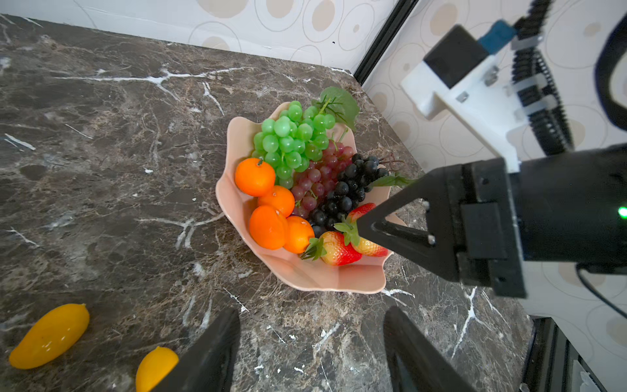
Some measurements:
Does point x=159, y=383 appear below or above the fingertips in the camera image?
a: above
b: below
b
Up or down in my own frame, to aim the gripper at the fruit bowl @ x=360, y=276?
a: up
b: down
b
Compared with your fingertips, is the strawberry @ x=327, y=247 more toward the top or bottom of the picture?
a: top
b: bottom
a
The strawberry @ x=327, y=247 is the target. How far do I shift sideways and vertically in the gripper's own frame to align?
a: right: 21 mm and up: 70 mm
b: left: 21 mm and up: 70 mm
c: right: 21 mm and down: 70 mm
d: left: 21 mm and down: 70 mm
c
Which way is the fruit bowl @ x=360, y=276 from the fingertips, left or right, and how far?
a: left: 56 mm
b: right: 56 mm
b
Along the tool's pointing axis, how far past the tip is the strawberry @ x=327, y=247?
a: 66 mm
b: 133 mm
b
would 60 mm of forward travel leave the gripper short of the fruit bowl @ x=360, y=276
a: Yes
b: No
a
